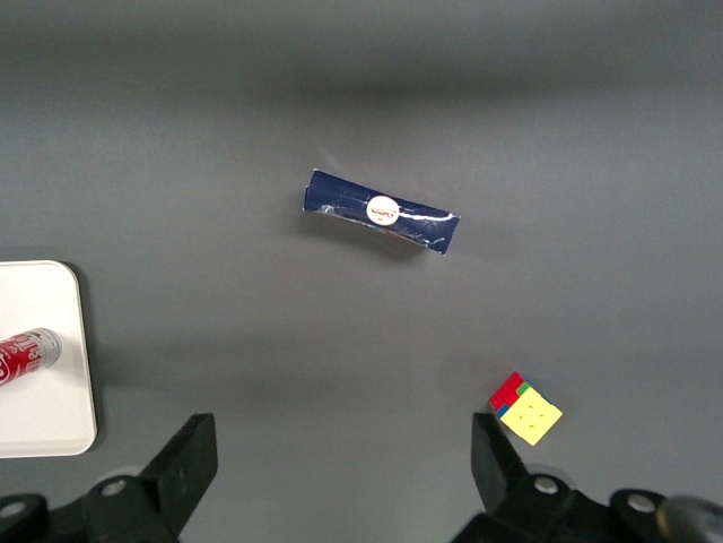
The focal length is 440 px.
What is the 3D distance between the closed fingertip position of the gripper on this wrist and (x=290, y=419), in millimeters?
473

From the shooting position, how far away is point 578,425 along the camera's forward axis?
59.9cm

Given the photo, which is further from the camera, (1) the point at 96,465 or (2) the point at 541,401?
(1) the point at 96,465

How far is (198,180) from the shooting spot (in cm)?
55.2

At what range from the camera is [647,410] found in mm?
597

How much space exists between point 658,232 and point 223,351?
59.6cm

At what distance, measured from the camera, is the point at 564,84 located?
1.775 feet

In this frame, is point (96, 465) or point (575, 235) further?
point (96, 465)

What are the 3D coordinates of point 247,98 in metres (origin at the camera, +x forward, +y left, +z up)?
(0.540, 0.148, 0.216)

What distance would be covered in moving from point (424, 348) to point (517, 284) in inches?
5.91

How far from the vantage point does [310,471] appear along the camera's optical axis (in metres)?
0.605

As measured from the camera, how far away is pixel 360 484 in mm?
608

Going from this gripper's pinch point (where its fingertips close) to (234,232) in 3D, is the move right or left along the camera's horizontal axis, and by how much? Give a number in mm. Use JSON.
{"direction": "left", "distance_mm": 161}

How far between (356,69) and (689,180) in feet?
1.480

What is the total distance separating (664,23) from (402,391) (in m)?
0.572

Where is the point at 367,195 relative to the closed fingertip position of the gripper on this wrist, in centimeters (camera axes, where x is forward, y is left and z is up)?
(28.8, -1.1, 13.1)

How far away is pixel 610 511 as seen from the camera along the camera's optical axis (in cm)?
9.2

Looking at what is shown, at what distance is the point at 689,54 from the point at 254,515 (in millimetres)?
837

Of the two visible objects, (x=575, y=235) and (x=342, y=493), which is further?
(x=342, y=493)

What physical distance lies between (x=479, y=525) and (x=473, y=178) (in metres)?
0.518

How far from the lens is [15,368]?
0.504 metres

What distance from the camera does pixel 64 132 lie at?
54.3cm

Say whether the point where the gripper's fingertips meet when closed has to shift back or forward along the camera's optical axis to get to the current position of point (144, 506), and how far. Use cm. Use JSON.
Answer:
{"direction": "back", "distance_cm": 5.7}

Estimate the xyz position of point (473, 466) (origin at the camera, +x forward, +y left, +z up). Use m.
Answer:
(0.142, -0.035, -0.064)

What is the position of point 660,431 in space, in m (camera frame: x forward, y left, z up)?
(0.602, -0.410, -0.223)
